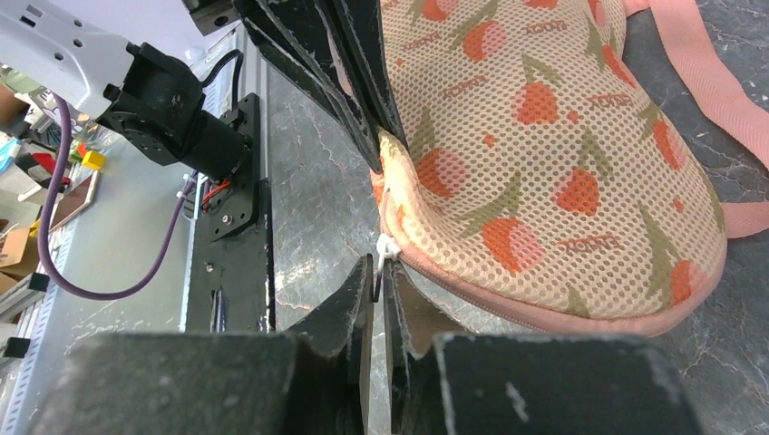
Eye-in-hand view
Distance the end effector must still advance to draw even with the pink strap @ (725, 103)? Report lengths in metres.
About 0.104 m.
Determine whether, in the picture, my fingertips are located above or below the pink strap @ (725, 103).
In the picture, the fingertips are below the pink strap @ (725, 103).
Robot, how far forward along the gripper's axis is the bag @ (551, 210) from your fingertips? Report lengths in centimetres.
About 1.6 cm along the axis.
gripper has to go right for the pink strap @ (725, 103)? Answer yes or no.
yes
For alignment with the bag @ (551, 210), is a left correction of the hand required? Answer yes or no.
no
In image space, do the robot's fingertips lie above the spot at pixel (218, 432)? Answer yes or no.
Yes.
